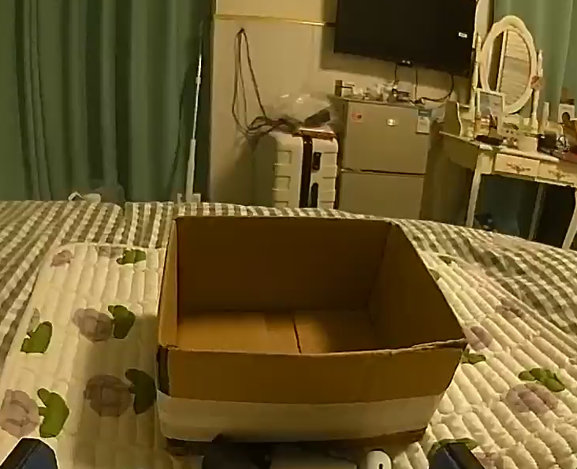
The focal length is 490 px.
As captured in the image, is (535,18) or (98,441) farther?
(535,18)

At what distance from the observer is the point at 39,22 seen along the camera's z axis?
6.415 feet

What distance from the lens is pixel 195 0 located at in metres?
2.13

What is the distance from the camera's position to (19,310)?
0.40 metres

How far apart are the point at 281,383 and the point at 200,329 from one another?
183 millimetres

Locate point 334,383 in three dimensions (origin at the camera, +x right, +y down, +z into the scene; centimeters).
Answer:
(3.1, 9.7, 30.9)

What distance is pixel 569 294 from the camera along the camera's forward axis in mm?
503

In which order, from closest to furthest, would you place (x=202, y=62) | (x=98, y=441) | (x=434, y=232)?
1. (x=98, y=441)
2. (x=434, y=232)
3. (x=202, y=62)

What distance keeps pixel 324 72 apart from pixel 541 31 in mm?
1288

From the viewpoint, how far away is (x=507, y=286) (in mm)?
569

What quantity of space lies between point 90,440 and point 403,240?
327mm

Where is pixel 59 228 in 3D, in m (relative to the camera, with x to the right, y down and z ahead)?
(-0.292, -0.015, 0.577)

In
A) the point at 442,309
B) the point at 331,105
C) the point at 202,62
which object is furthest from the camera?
the point at 202,62

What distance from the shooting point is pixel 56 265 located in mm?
499

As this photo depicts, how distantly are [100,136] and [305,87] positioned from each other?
39.79 inches

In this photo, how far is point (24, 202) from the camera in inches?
26.86

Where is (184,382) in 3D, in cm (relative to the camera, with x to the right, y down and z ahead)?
(-6.6, 9.4, 29.3)

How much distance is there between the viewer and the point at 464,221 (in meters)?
2.20

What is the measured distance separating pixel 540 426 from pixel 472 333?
0.533ft

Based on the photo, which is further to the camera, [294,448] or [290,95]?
[290,95]

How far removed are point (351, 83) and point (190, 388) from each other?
7.189 ft

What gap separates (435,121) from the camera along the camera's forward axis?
2344mm

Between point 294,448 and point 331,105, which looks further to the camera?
point 331,105
